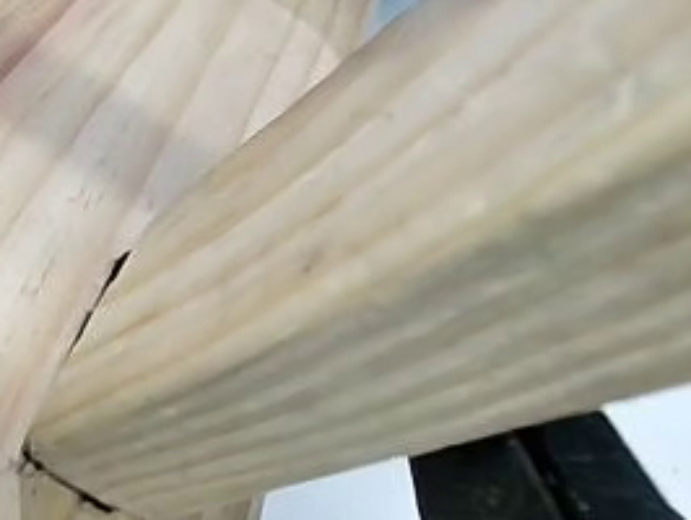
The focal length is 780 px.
> In this picture, how far from the camera is point x=287, y=146?
approximately 84 millimeters
> In this picture, how far from the camera is point x=328, y=214?
approximately 72 millimeters
> In this picture, how far from the camera is point x=1, y=40?
approximately 135 millimeters
> In this picture, how far from the camera is point x=471, y=513?
approximately 75 millimeters
